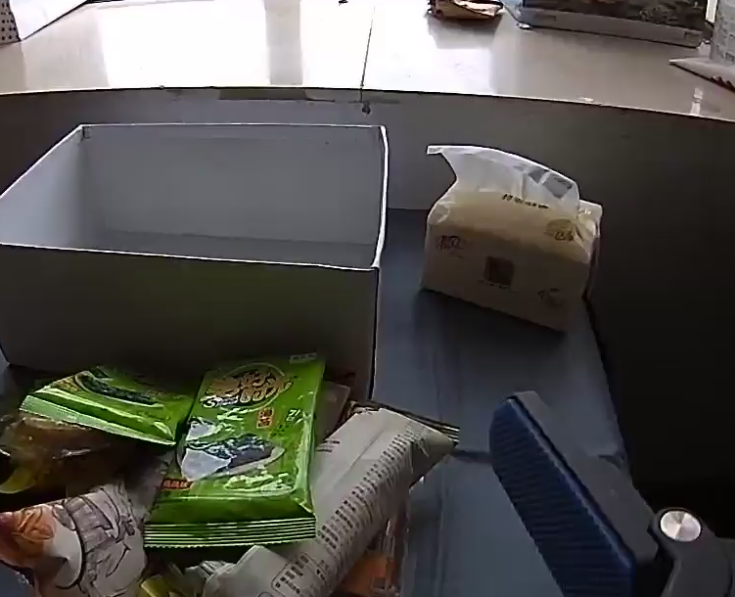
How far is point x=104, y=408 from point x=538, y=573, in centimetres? 26.1
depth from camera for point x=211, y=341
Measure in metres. 0.380
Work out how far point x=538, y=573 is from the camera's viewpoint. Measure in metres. 0.318
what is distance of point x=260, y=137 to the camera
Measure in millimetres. 506
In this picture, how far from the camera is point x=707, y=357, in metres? 0.718
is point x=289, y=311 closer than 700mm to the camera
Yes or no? Yes
